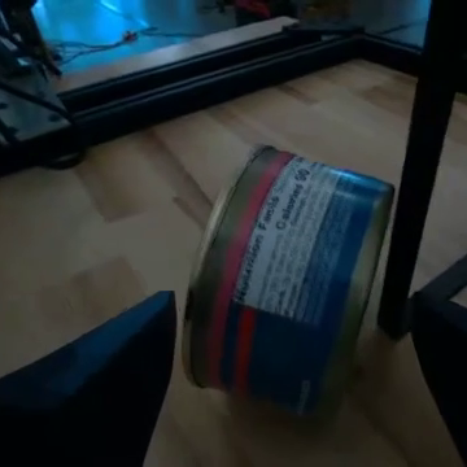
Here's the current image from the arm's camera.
Homework: given the wrist camera view, must the robot's hand move up or down to point directly at the edge-standing tin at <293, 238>?
up
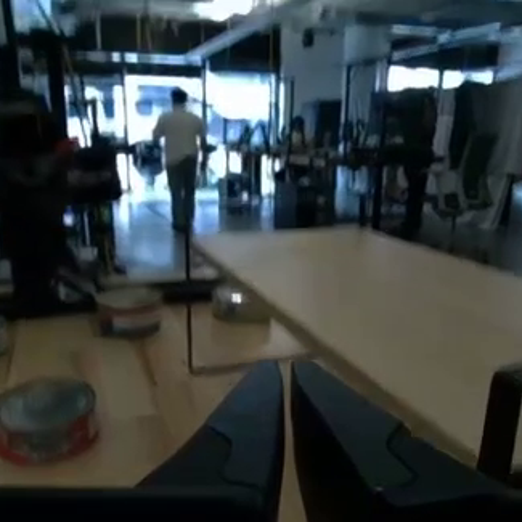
Homework: given the wrist camera view, must the robot's hand move up or down to point directly at the round pull-tab tin at <40, 411>?
down
